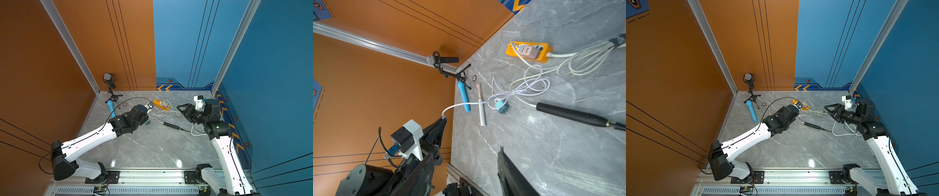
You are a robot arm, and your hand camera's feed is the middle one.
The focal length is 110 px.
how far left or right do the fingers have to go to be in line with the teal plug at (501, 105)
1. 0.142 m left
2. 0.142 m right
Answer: 2. 0.142 m right
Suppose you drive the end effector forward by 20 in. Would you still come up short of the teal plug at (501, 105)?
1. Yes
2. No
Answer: 2. No
